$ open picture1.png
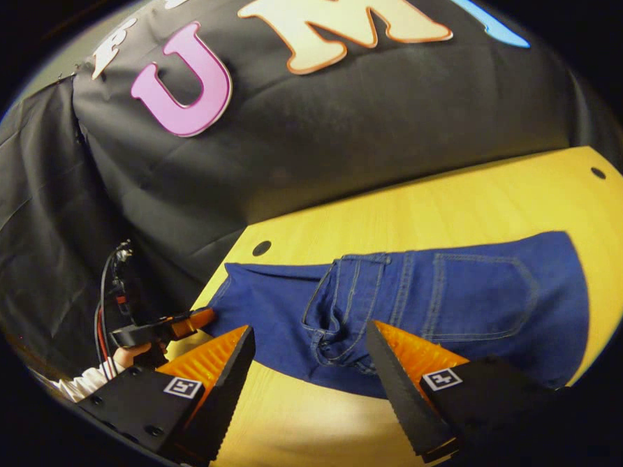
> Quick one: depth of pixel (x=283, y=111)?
35.9 cm
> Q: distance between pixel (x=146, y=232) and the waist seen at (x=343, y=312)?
77.8 cm
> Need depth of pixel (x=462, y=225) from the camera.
29.1 cm
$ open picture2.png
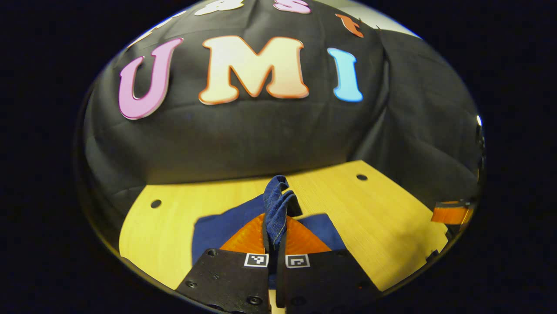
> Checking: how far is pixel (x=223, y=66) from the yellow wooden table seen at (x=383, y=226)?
69.2 cm
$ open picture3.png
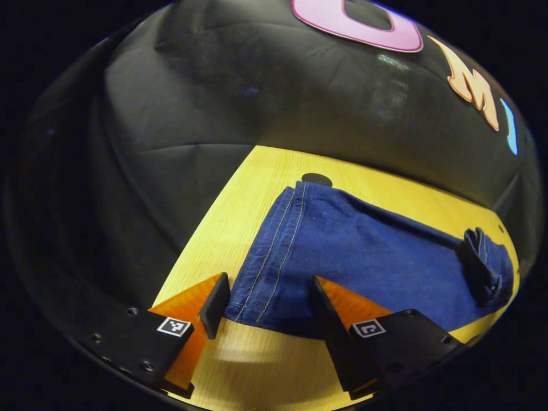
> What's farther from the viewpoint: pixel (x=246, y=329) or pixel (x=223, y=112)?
pixel (x=223, y=112)
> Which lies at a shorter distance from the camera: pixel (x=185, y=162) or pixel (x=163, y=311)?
pixel (x=163, y=311)
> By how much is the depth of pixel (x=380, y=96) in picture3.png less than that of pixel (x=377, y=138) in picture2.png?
38.1 cm
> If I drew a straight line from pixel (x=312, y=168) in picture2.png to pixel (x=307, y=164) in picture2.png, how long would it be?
5.2 cm
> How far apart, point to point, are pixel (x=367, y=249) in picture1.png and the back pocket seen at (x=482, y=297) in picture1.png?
19.5 cm
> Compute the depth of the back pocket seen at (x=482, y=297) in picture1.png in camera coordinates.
18.9 cm
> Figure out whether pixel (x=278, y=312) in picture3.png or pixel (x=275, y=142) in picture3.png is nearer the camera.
pixel (x=278, y=312) in picture3.png
